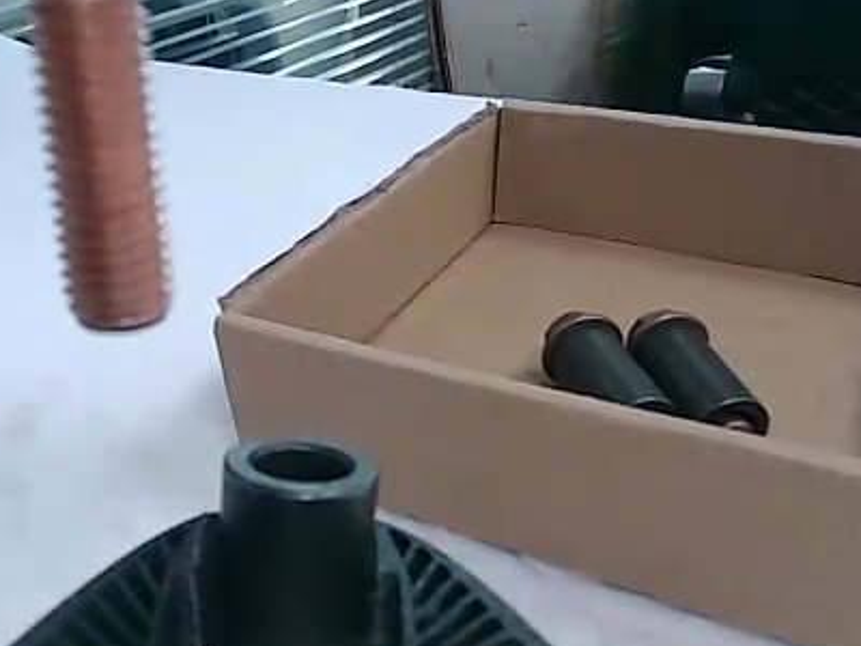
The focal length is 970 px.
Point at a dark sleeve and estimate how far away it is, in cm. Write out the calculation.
Pixel: (293, 584)
Edges: (200, 604), (399, 592)
Size in pixels = sqrt((399 - 200)^2 + (604 - 592)^2) = 199 px
True size ≈ 2.5 cm
Depth = focal length * true size / size in pixels = 970 * 2.5 / 199 = 12.2 cm
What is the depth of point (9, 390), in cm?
27.2
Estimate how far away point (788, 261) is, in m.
0.282
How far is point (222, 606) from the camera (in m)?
0.121
